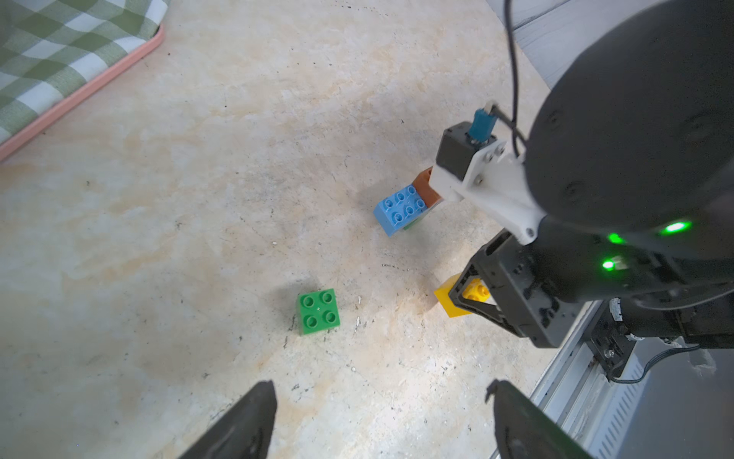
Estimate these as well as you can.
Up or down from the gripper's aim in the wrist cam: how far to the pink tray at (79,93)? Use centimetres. In the gripper frame, the vertical correction needed to align with the pink tray is 9.6cm up.
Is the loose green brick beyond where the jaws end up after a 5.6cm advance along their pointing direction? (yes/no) yes
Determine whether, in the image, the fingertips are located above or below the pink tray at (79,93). In the image, the fingertips are below the pink tray at (79,93).
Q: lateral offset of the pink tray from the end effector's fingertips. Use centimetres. Relative to the jaws, the side-to-side position of the pink tray is 26.4cm left.
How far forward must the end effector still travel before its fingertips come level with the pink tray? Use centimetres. The approach depth from the fingertips to the pink tray is about 19.8cm.
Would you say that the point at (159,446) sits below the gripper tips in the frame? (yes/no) Yes.
